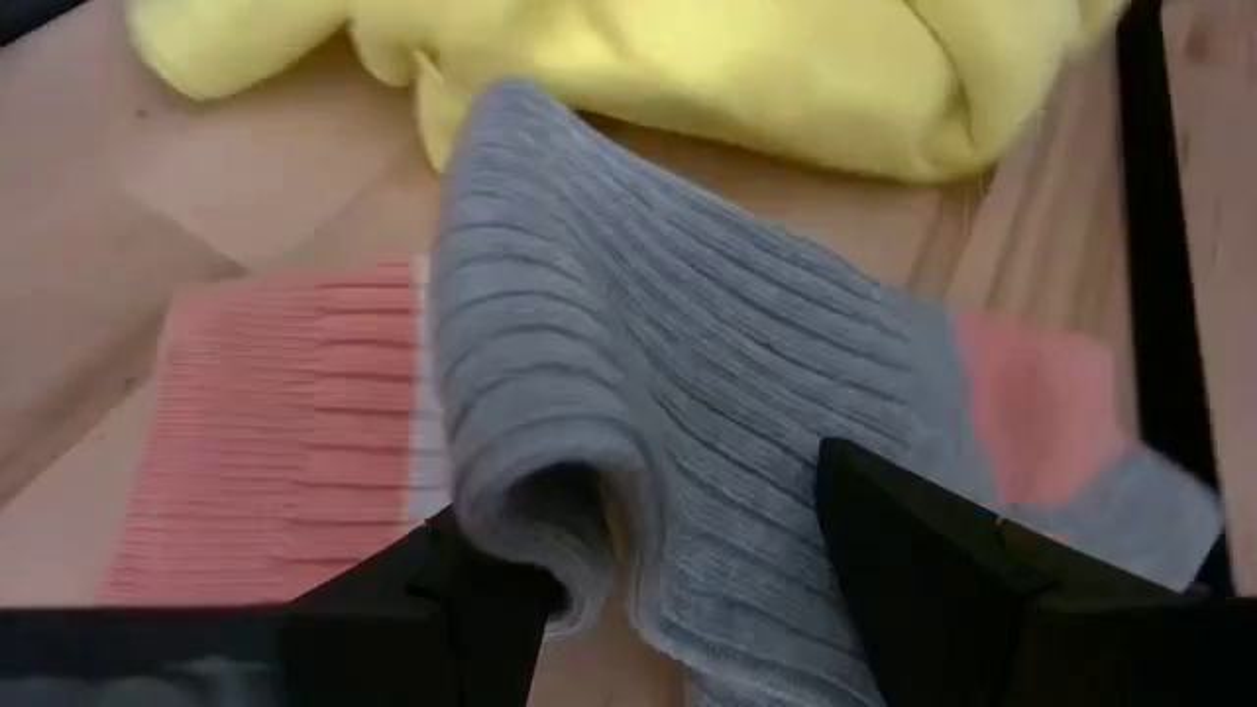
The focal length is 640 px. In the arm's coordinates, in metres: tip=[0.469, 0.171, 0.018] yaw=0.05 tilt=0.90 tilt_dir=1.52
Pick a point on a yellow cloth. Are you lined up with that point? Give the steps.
Yellow cloth: pixel (686, 57)
Going straight down, the gripper lands at: (702, 460)
Error right in the picture ≈ -0.001 m
Error up in the picture ≈ 0.094 m
Picture right, in the arm's axes = (cos(yaw), sin(yaw)) = (cos(0.05), sin(0.05)) = (0.999, 0.050)
Picture up, in the arm's axes = (-sin(yaw), cos(yaw)) = (-0.050, 0.999)
Move = error right × picture right + error up × picture up = -0.001 × (0.999, 0.050) + 0.094 × (-0.050, 0.999) = (-0.006, 0.094) m
New position = tip + move = (0.469, 0.171) + (-0.006, 0.094) = (0.463, 0.265) m
Length of the move = √((-0.006)² + 0.094²) = 0.094 m
Lined up (within 0.02 m)? 0.094 ≥ 0.02, so no
